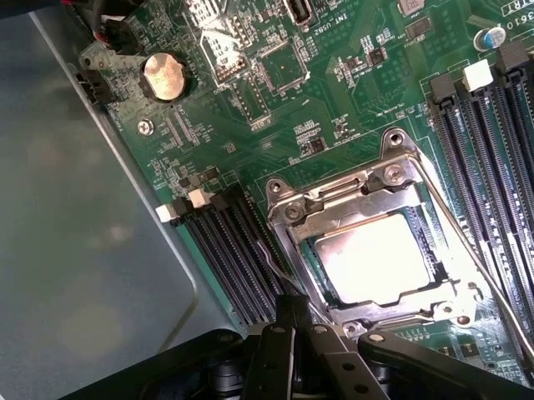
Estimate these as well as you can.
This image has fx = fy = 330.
[INFO] the processor socket seen at (364,271) width (real): 4.3 centimetres
[INFO] real distance the processor socket seen at (364,271) to the green motherboard seen at (295,91): 8.6 centimetres
[INFO] the processor socket seen at (364,271) depth (from camera): 15.1 centimetres
